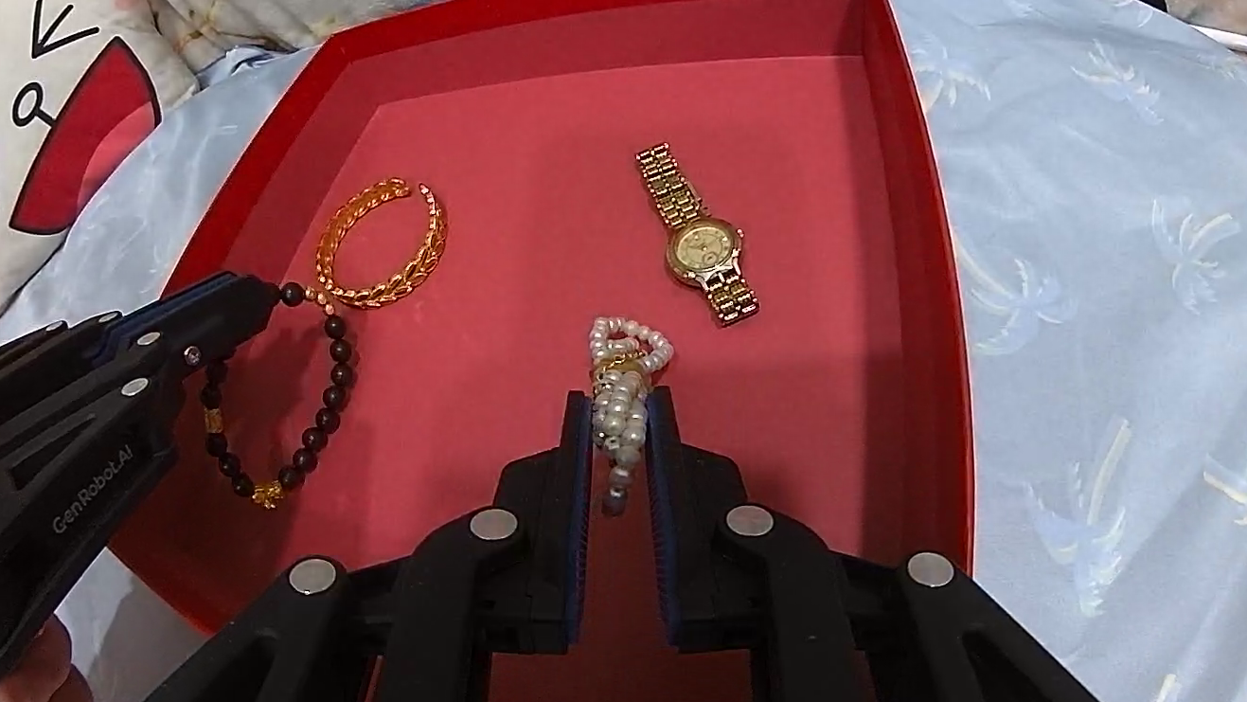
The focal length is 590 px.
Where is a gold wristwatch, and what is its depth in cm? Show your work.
Location: (704, 246)
Endpoints: (668, 242), (731, 224)
Span in pixels = √((731 - 668)² + (242 - 224)²) = 66 px
True span ≈ 2.0 cm
Depth = focal length · true span / span in pixels = 590 · 2.0 / 66 = 17.9 cm
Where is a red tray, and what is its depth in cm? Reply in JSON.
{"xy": [520, 100], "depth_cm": 24.5}
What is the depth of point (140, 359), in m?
0.102
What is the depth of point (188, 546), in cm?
15.9
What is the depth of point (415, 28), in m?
0.237
